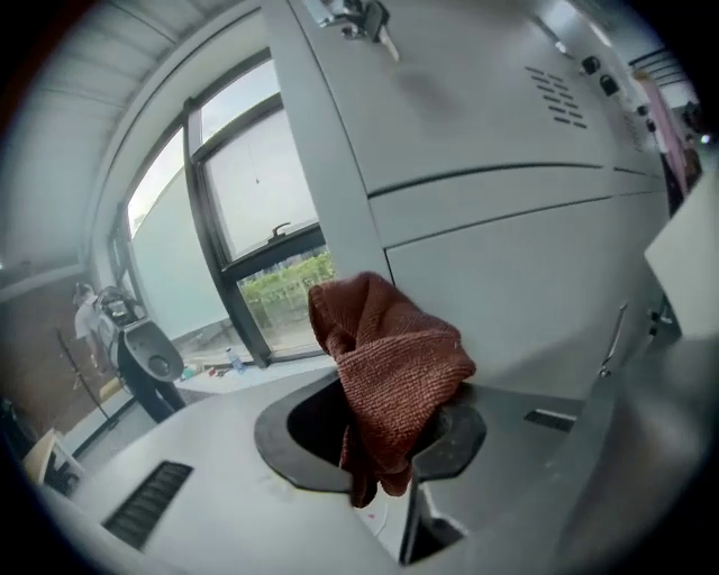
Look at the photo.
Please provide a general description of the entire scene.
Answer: A fisheye view shows a bunched reddish-brown cloth resting at a dark-rimmed opening in a pale grey surface, in front of a grey panelled cabinet. To the left are tall dark-framed windows with greenery outside, and a person wearing equipment on the back stands in the background.
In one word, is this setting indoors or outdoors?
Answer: Indoors.
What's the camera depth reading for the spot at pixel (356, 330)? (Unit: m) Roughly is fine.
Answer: 0.09
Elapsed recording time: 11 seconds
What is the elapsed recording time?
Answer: The elapsed recording time is 11 seconds.
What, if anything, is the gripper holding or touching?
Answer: The gripper appears to be touching a bunched reddish-brown cloth.
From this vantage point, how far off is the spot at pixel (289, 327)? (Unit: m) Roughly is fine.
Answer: 1.05
